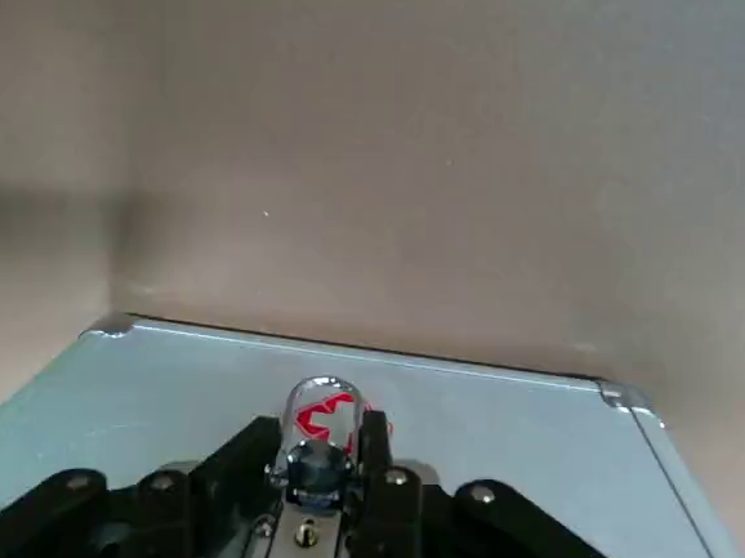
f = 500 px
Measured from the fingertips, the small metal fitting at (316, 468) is 24 millimetres away.
